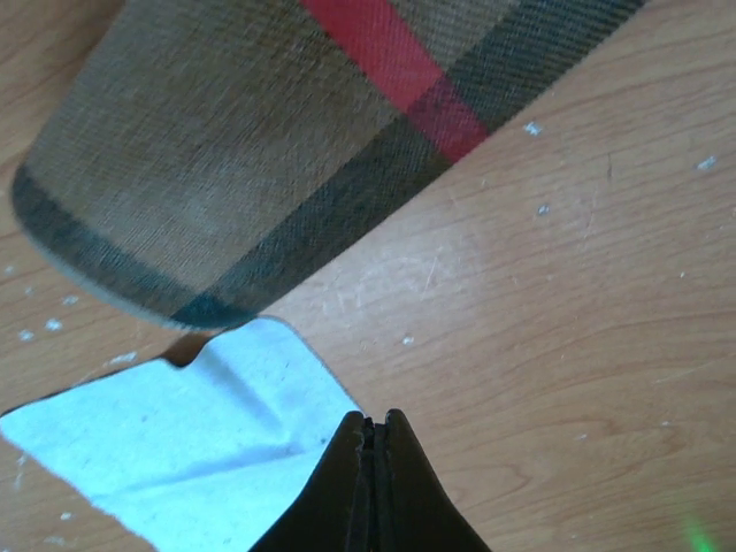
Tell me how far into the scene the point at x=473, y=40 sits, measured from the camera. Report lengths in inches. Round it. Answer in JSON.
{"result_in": 3}
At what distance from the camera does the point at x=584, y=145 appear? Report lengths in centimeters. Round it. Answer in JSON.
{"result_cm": 11}
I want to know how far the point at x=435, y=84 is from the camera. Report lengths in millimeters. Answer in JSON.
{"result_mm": 75}
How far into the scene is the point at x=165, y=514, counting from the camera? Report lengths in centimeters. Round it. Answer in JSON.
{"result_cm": 21}
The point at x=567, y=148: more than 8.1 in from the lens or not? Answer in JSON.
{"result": false}
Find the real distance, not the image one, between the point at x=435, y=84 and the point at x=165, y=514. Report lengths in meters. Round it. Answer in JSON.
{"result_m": 0.22}
